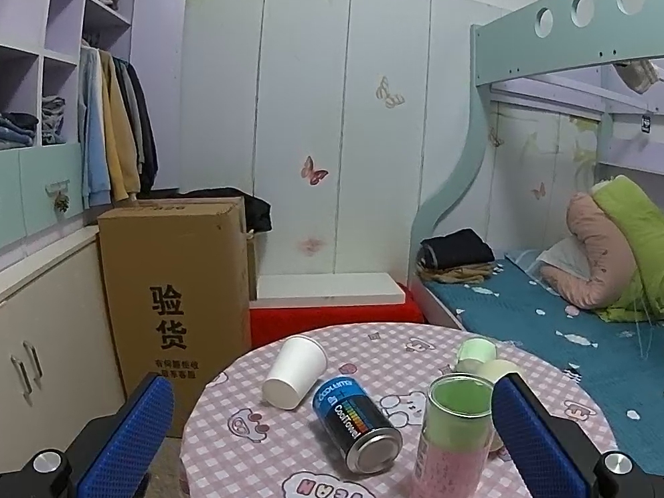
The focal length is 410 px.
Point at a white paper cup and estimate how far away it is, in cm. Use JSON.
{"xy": [295, 371], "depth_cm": 50.9}
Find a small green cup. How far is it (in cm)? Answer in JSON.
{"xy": [476, 351], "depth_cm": 55.6}
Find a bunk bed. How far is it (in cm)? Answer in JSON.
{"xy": [632, 338], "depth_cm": 121.0}
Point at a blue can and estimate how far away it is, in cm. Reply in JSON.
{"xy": [355, 425], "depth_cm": 39.2}
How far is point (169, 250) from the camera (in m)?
1.137
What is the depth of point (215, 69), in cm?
164.5
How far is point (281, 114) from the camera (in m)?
1.749
